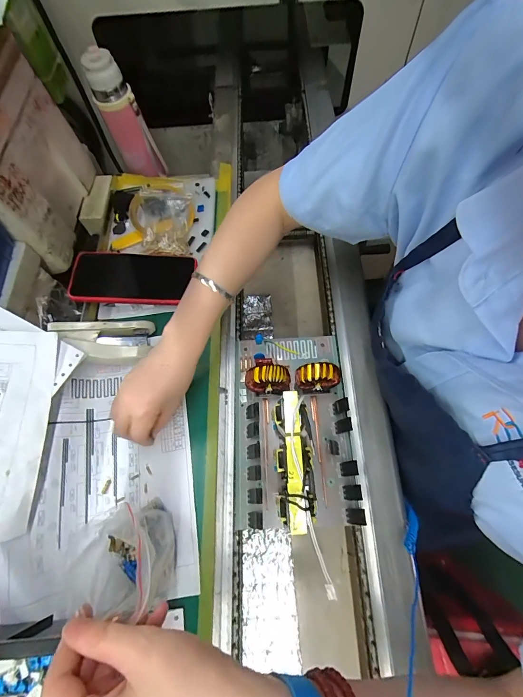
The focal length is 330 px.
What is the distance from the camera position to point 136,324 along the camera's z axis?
0.415 meters

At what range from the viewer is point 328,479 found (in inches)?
14.55

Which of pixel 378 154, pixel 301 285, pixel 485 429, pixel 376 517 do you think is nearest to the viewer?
pixel 485 429

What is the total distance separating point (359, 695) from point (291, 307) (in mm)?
483

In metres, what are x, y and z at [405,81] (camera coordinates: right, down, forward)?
(0.104, -0.193, 0.236)

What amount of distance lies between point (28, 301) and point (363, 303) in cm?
47.0

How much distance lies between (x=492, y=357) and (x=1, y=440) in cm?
42.9

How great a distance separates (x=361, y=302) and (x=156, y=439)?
1.039ft

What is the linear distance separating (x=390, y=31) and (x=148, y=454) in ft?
2.702

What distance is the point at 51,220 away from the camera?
0.509 meters

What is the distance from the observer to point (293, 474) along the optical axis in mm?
325

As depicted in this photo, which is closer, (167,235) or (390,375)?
(390,375)

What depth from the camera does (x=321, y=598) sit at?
40.5 cm

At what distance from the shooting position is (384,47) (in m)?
0.621

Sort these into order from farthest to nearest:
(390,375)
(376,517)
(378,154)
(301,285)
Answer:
(301,285)
(376,517)
(390,375)
(378,154)

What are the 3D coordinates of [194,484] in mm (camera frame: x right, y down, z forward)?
(-75, 152, 365)

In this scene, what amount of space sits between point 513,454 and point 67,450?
0.415 meters

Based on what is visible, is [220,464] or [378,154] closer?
[378,154]

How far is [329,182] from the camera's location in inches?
11.91

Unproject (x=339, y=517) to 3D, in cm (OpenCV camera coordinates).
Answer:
(8.5, 18.3, 35.5)

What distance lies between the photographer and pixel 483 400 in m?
0.228

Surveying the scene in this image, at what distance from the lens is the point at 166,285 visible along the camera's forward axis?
2.065 feet

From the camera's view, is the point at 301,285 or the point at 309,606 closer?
the point at 309,606
